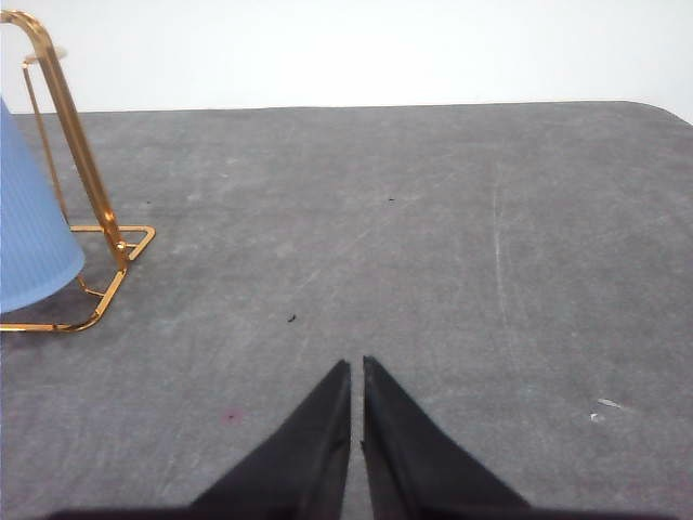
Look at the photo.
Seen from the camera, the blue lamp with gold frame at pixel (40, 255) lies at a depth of 27.0 cm.
